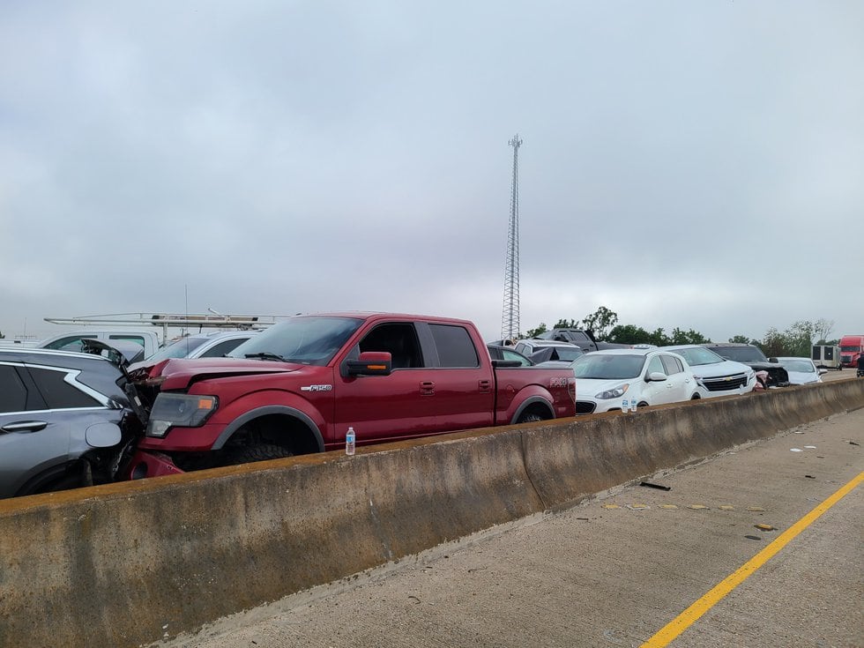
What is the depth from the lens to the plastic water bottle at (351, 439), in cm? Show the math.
Edge pixels: (351, 426), (350, 455)
Real size across the view ≈ 20.9 cm
Size in pixels = sqrt((351 - 350)^2 + (455 - 426)^2) = 29 px
Focal length ≈ 650 px
Depth = focal length * real size / size in pixels = 650 * 20.9 / 29 = 468.4 cm
